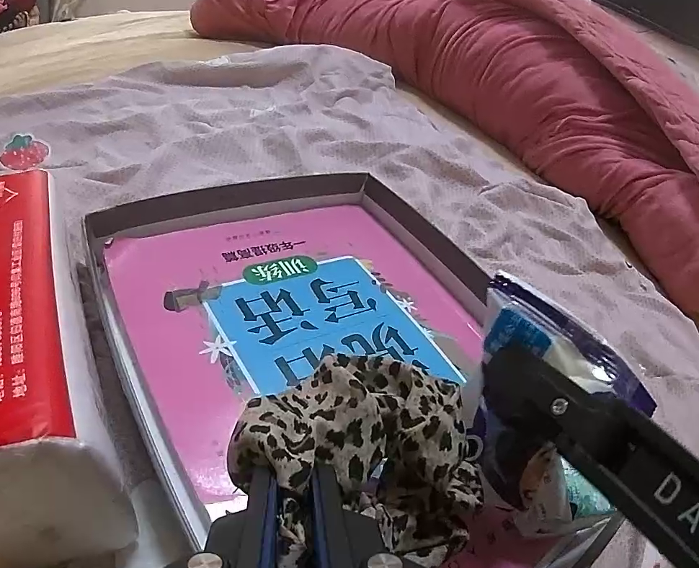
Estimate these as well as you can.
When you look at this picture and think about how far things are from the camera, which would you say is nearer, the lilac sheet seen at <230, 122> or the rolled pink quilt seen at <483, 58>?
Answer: the lilac sheet
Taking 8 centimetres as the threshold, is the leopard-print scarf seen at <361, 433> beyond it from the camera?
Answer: yes
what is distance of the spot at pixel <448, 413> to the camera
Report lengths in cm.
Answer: about 13.6 centimetres
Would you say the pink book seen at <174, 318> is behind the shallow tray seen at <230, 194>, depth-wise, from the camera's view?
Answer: no
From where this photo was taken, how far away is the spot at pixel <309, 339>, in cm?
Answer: about 24.0 centimetres
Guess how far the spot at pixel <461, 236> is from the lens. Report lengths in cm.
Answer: about 36.2 centimetres
